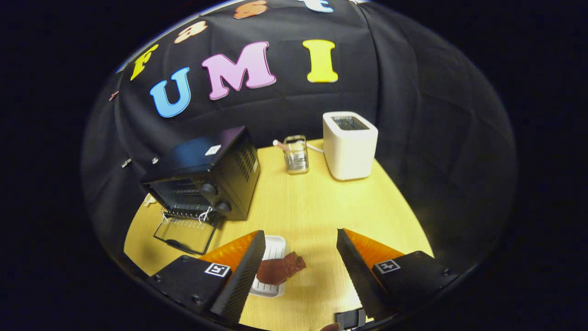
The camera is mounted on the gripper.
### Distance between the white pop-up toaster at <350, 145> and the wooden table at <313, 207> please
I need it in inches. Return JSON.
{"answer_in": 7.8}

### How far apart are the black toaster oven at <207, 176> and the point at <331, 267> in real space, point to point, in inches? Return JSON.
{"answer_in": 12.5}

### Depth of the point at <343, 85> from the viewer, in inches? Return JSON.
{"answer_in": 24.7}

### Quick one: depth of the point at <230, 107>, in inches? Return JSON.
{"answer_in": 25.8}

